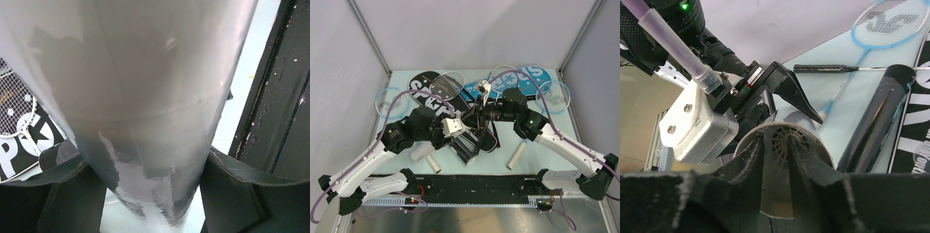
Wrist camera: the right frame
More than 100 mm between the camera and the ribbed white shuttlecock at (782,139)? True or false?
true
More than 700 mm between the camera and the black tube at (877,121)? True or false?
false
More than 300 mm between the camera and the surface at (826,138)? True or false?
true
